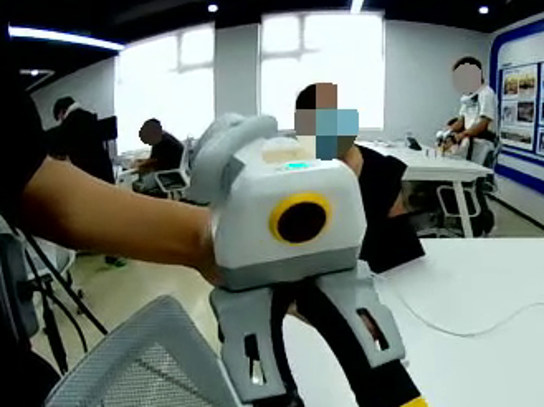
Give me the direct distance from point (x=314, y=10) to point (x=310, y=263). Give it in inches. Just the number. 194.3
How far is point (x=412, y=356) from point (x=404, y=78) (inches)? Just the number. 179.8
For point (x=429, y=247) and point (x=404, y=78), which is farther from the camera? point (x=404, y=78)
Which is farther away in this picture, point (x=310, y=263) or point (x=412, y=356)? point (x=412, y=356)
What depth does the camera see point (x=369, y=100) at (inches)? Just the number. 174.0
Am I right that point (x=245, y=333) is closer to the camera than point (x=314, y=10), or not? Reply YES or NO. YES
